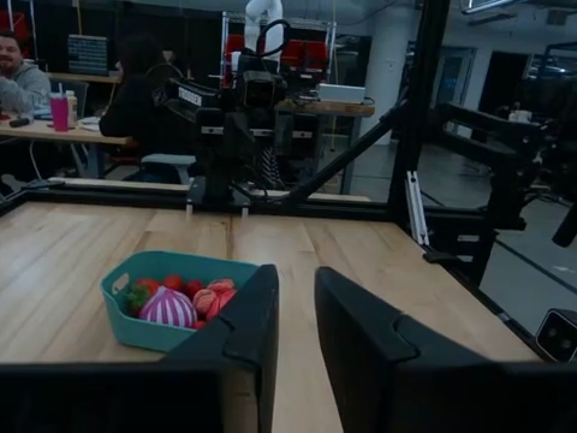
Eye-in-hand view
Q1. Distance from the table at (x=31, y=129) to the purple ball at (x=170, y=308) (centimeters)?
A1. 215.7 centimeters

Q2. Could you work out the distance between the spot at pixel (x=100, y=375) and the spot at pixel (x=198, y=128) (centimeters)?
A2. 59.3 centimeters

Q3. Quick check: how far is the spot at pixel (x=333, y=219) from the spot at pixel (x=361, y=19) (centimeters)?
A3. 439.7 centimeters

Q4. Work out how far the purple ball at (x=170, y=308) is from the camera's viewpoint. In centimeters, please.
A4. 36.1 centimeters

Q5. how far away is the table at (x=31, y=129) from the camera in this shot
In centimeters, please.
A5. 200.7 centimeters

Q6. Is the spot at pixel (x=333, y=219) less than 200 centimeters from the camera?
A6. yep

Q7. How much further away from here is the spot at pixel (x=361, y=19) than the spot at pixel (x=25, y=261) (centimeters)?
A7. 401.3 centimeters

